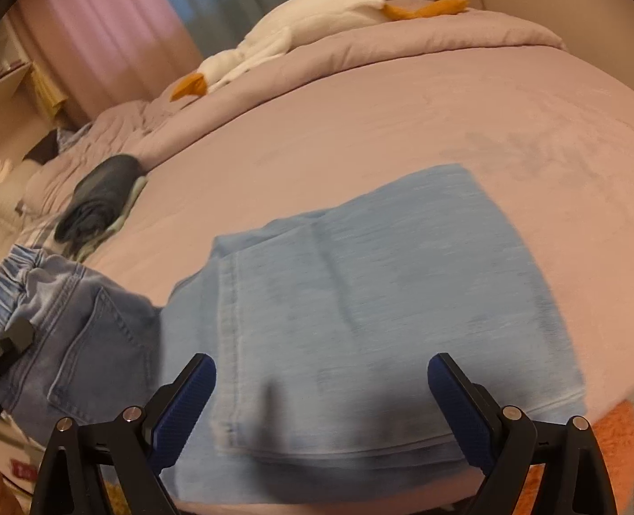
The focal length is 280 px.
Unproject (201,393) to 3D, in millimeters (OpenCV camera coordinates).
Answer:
(-45, 52, 92)

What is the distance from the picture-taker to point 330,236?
7.39 inches

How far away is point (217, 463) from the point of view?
0.444ft

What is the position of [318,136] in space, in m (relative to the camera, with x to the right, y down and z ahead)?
(0.001, -0.159, 0.340)

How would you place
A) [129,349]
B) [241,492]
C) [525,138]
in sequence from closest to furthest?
[241,492] < [129,349] < [525,138]

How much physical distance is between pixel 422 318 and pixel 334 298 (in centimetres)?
5.4

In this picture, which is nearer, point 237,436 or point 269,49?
point 237,436

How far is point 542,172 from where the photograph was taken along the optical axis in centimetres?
17.6

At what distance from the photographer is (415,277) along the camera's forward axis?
15.1 centimetres

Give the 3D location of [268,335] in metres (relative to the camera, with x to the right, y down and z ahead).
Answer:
(-0.031, 0.050, 0.170)

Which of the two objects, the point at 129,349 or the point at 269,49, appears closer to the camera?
the point at 129,349

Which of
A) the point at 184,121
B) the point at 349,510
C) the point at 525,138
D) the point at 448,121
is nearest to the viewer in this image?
the point at 349,510

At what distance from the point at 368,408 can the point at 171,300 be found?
20.5cm

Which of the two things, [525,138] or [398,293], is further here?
[525,138]

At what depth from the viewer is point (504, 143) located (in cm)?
21.4

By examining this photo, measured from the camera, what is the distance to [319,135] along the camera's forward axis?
0.34 m

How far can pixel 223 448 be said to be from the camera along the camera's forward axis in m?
0.14

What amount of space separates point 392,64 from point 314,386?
587mm

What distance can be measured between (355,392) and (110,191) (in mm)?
602

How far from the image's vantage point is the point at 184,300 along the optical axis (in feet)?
0.76

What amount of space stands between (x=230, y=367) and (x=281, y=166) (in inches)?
9.38

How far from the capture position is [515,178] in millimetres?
184

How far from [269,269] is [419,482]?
16.3 cm
